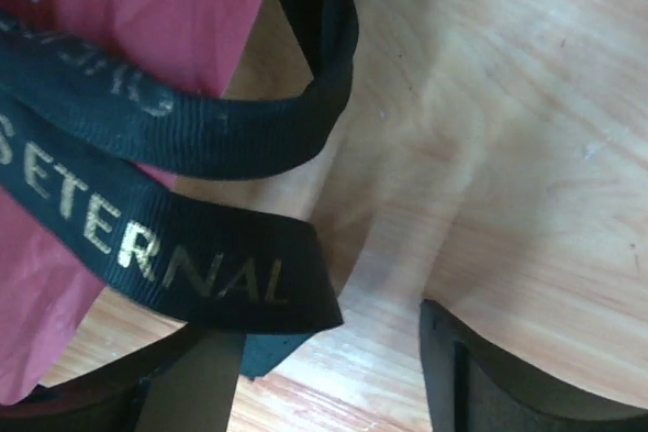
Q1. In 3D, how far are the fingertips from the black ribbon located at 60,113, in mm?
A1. 93 mm.

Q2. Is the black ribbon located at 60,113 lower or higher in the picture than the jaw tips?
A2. Higher.

